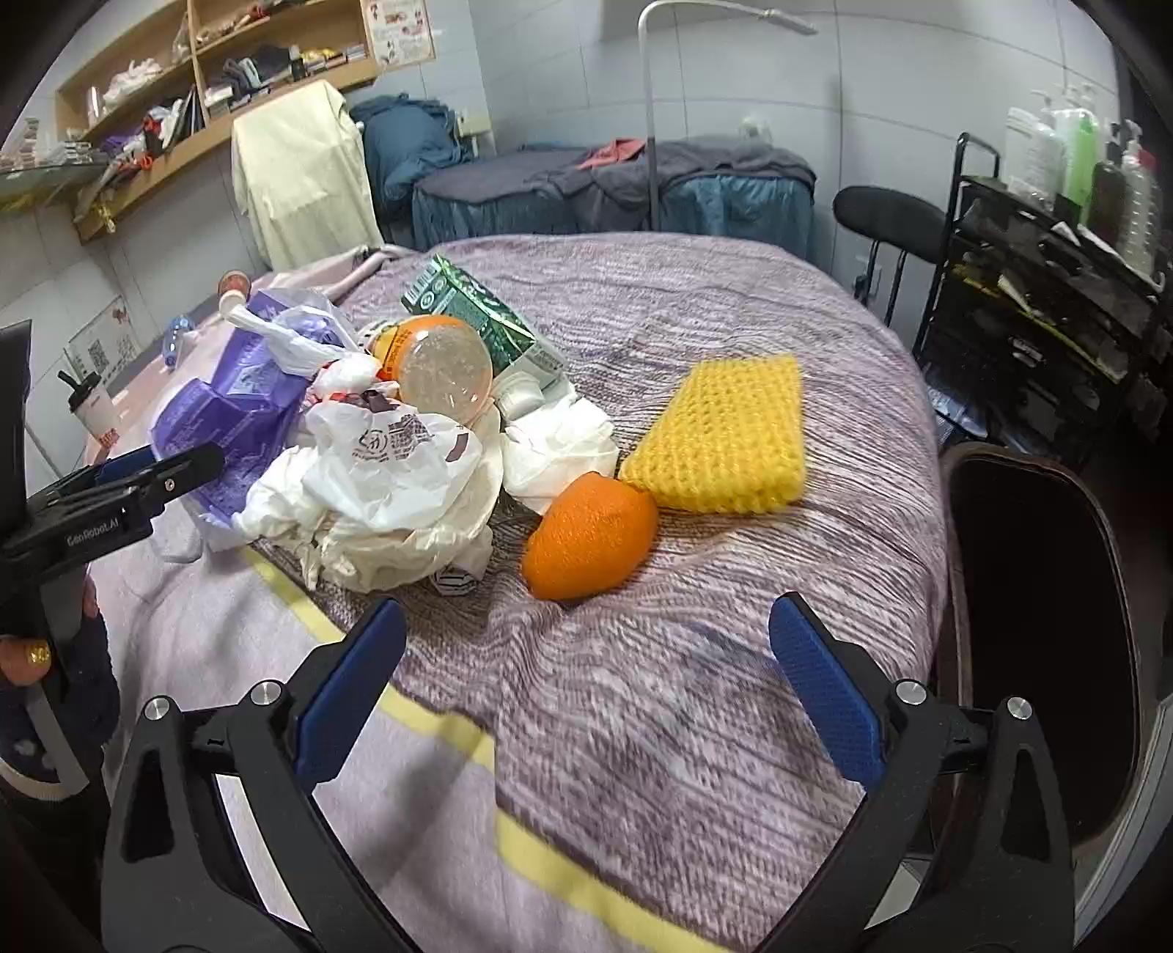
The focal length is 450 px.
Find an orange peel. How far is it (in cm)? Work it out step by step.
Pixel: (591, 536)
Edge pixels: (544, 513), (635, 572)
Span in the image = √((635 − 544)² + (572 − 513)²) = 108 px
Actual span ≈ 4.9 cm
Distance = focal length × actual span / span in the image = 450 × 4.9 / 108 = 20.4 cm
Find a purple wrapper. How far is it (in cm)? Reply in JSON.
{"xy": [235, 411], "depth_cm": 17.7}
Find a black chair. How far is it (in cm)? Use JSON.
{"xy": [898, 223], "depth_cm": 65.6}
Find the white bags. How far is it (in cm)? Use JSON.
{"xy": [396, 484], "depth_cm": 16.0}
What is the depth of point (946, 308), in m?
0.478
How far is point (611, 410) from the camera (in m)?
0.272
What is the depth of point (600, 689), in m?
0.124
